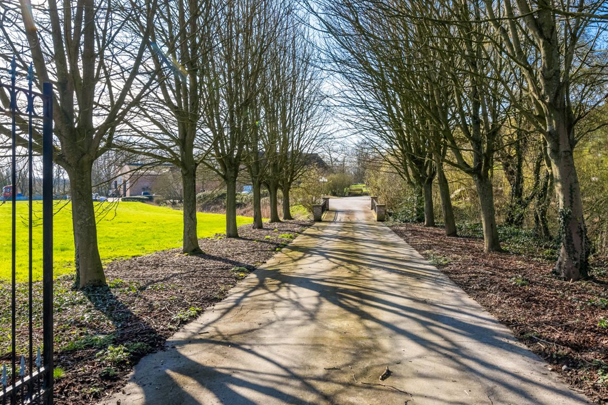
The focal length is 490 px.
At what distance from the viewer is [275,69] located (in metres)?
20.0

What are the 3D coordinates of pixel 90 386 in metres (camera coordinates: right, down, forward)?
(-1.94, 1.68, 4.61)

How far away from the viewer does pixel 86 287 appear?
8735 mm

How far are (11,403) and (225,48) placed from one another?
13251 millimetres

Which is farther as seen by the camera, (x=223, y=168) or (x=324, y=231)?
(x=324, y=231)

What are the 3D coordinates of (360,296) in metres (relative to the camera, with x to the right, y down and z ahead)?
(0.95, 1.55, 8.03)

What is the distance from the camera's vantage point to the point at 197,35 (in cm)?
1165

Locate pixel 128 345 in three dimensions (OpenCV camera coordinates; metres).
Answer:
(-1.97, 1.62, 5.68)

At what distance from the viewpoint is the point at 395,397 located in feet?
13.8

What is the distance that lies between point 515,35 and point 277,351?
742 centimetres

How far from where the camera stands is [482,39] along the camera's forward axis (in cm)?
983

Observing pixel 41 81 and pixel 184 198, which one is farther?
pixel 184 198

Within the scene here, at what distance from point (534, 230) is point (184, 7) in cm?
1340

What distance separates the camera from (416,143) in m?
18.4

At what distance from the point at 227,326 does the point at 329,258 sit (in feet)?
20.5

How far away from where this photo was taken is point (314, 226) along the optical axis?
77.4ft

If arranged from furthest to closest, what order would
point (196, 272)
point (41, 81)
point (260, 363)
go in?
point (196, 272), point (41, 81), point (260, 363)

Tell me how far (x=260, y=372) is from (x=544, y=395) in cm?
261

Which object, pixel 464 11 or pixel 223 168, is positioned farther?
pixel 223 168

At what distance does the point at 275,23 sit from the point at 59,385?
49.3 ft

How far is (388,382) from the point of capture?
4521 millimetres

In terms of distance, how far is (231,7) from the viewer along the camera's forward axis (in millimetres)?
14138

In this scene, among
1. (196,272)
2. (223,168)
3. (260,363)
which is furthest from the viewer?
(223,168)
